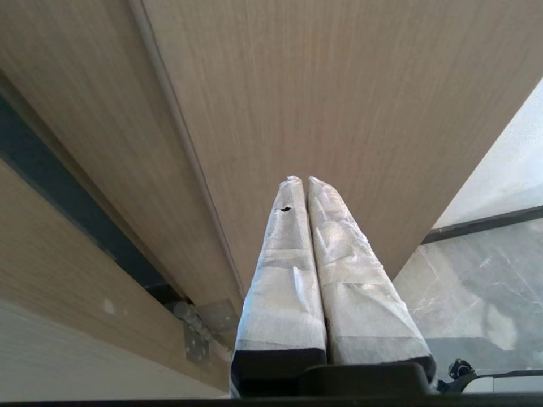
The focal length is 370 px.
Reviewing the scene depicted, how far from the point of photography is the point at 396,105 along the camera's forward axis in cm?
19.6

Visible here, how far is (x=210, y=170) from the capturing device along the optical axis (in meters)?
0.216

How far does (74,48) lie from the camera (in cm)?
16.0

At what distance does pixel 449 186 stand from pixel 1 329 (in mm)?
312

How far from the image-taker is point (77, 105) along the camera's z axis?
186 millimetres

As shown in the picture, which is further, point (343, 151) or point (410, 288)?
point (410, 288)

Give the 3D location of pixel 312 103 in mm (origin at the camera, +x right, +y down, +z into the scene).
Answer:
(20, -49, 180)

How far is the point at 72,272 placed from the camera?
8.92 inches

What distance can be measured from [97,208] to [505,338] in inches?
28.96

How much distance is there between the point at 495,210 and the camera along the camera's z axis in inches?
30.44

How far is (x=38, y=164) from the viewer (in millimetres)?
210

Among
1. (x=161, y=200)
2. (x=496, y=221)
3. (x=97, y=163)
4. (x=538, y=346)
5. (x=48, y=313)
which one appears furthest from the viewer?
(x=496, y=221)

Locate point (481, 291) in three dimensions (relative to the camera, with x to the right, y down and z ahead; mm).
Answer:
(416, 175, 723)

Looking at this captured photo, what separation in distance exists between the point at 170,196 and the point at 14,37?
0.135 meters

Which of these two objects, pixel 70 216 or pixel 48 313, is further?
pixel 70 216

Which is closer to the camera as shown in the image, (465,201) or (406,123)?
(406,123)

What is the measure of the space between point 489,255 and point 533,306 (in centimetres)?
11.9

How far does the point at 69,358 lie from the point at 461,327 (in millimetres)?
677

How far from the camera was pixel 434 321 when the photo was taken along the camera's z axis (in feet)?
2.288

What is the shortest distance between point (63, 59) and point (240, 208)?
13.8 centimetres

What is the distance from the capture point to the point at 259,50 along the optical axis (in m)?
0.148

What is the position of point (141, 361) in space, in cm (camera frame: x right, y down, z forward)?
(-11.3, 13.8, 32.0)

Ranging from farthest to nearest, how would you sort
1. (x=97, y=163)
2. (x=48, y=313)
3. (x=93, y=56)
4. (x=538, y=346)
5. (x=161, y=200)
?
(x=538, y=346) > (x=161, y=200) > (x=97, y=163) > (x=48, y=313) > (x=93, y=56)
